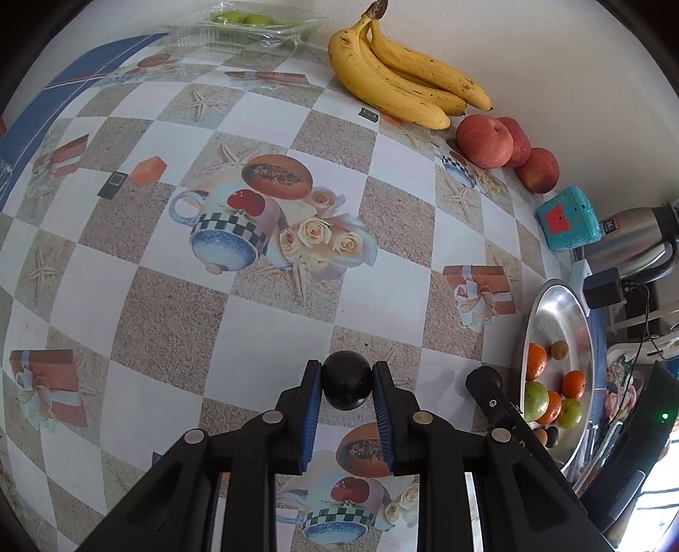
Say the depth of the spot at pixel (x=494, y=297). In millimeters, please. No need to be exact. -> 216 millimeters
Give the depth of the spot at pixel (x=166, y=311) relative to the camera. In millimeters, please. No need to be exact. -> 126 millimeters
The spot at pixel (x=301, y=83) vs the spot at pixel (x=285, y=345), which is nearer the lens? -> the spot at pixel (x=285, y=345)
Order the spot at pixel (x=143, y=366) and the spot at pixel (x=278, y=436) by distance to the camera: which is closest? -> the spot at pixel (x=278, y=436)
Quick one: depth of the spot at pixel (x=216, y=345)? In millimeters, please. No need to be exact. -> 133 millimeters
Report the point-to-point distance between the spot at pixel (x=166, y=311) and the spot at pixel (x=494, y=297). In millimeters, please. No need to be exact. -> 260 millimeters
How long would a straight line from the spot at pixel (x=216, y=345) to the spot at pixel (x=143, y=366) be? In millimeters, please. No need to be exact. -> 49 millimeters
